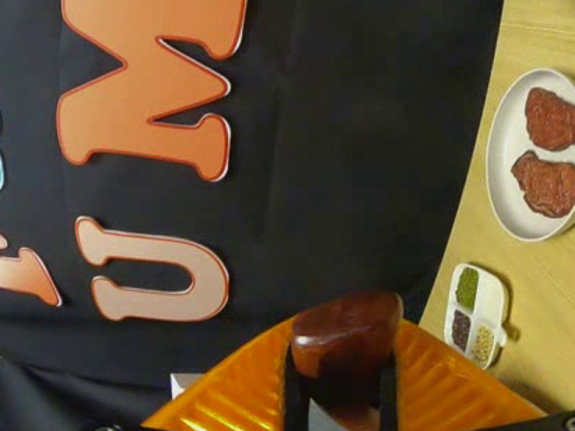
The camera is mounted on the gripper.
depth check: pixel (148, 109) vs pixel (481, 329), which is farther
pixel (148, 109)

depth check: pixel (148, 395) vs pixel (210, 382), which is farther
pixel (148, 395)

Please tell me the depth of pixel (421, 228) as seen from the camera. In inches, please.
30.8 inches

What depth does the camera see pixel (252, 265) at? In inches, please.
32.1 inches

How far back from the lens is pixel (139, 274)? In inches, please.
32.6 inches

Taking depth into account, what's the distance between pixel (421, 228) and pixel (148, 395)? In inches, please.
31.0 inches

Using depth, how far is pixel (148, 109) from pixel (210, 382)? In inches, please.
23.6 inches

